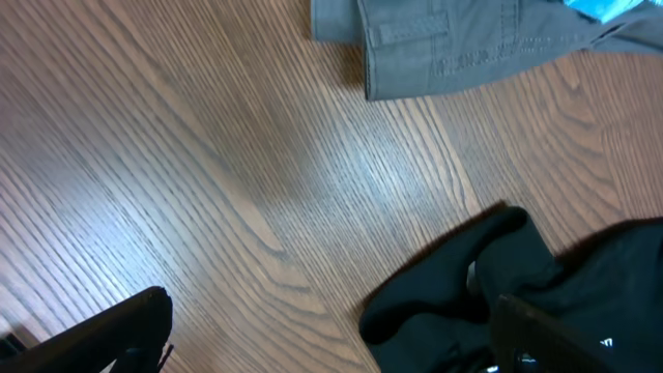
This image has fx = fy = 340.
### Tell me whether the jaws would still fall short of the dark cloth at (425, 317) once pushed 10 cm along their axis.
yes

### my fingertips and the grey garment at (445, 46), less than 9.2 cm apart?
no

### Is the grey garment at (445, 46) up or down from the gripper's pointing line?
up

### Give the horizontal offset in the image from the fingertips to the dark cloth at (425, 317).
3.0 in right

